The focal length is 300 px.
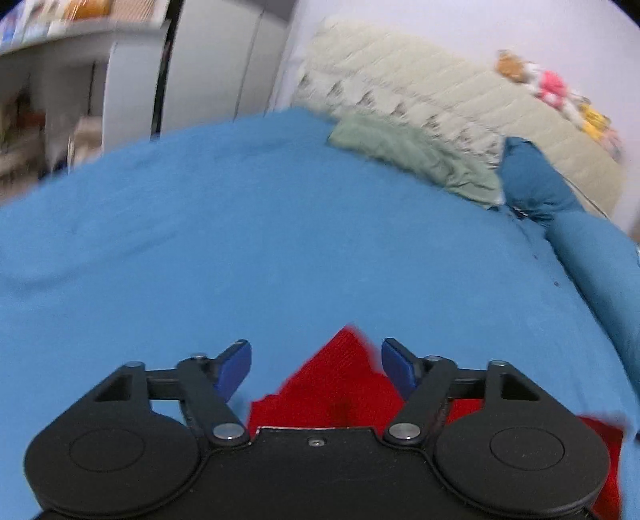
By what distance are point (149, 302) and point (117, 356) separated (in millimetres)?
64

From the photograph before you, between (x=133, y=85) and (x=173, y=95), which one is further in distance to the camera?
(x=173, y=95)

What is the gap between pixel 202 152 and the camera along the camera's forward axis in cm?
52.7

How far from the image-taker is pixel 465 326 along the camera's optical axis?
34.5cm

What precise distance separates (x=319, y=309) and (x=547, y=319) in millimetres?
446

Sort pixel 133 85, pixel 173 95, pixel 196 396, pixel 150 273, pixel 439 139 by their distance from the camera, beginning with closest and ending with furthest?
1. pixel 196 396
2. pixel 150 273
3. pixel 133 85
4. pixel 173 95
5. pixel 439 139

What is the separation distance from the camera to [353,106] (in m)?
1.091

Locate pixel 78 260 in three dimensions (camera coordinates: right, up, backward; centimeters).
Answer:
(-25.4, 2.0, -24.1)

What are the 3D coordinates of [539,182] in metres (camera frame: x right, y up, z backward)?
(0.846, 0.369, -0.855)

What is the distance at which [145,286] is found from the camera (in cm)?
25.3

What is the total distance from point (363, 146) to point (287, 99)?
70.2 centimetres

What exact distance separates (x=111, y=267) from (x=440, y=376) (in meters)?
0.306

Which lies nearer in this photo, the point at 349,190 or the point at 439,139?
the point at 349,190

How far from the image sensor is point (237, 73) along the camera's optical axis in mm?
941

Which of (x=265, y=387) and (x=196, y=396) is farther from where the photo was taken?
(x=265, y=387)

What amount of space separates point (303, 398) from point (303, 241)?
0.740ft

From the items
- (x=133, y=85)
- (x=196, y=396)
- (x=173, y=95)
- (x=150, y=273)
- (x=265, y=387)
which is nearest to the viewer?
(x=196, y=396)

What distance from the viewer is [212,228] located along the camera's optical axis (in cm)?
35.4

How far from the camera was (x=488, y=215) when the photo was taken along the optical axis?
788 millimetres

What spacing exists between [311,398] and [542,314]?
476 millimetres

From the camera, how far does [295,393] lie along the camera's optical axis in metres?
0.216

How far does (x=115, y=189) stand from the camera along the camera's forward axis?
0.348 meters

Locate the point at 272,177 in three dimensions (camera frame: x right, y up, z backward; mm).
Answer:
(-83, 186, -522)
